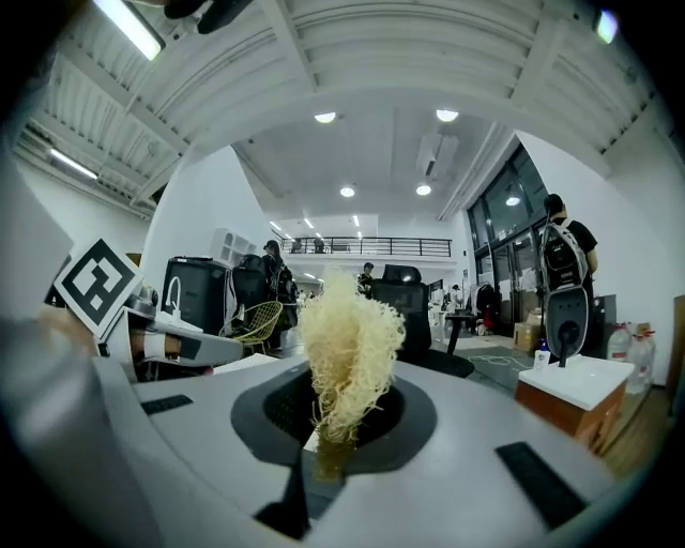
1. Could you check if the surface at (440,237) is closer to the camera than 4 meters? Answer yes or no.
No
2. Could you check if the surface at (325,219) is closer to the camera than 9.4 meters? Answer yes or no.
Yes
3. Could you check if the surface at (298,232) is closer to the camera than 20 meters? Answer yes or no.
Yes
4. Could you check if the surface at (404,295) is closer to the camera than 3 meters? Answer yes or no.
Yes
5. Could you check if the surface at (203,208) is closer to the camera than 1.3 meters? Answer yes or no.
No
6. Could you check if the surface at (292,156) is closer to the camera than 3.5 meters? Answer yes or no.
No
